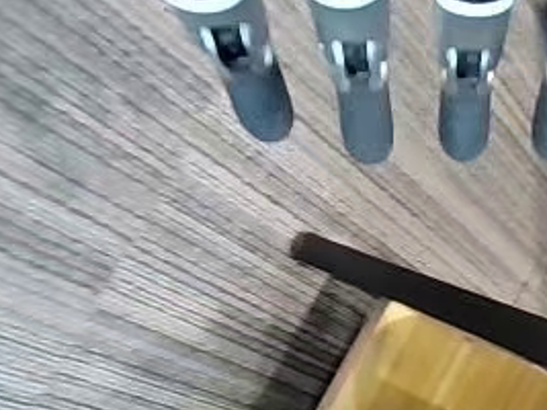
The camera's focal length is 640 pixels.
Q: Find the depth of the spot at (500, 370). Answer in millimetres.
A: 527 mm
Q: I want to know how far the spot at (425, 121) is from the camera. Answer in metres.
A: 0.596 m
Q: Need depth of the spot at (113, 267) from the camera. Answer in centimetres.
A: 47.9 cm
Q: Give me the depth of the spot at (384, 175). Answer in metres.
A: 0.579 m
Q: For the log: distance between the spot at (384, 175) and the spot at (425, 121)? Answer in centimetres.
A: 6.5 cm
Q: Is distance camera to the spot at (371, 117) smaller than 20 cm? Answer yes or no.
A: yes
